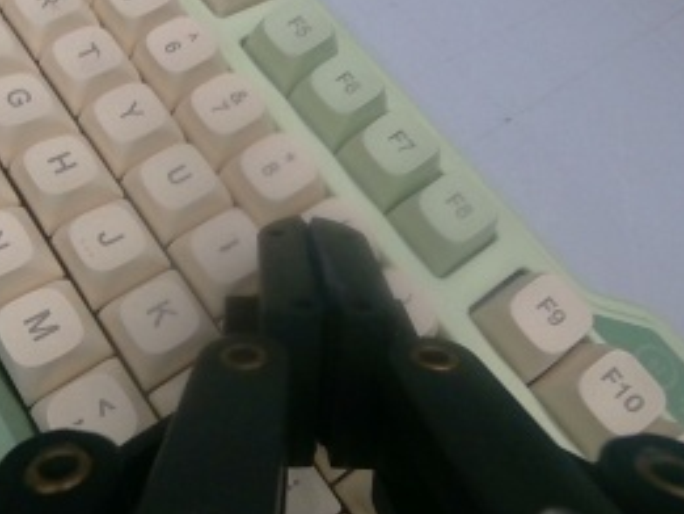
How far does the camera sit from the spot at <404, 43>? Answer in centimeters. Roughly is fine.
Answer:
20 centimeters.
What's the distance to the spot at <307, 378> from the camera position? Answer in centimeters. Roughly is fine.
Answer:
8 centimeters.
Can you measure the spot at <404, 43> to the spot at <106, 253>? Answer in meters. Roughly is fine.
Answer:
0.14 meters.
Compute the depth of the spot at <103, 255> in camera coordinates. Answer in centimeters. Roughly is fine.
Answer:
10 centimeters.
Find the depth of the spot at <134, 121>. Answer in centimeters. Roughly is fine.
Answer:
11 centimeters.
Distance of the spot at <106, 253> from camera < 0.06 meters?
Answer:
No.
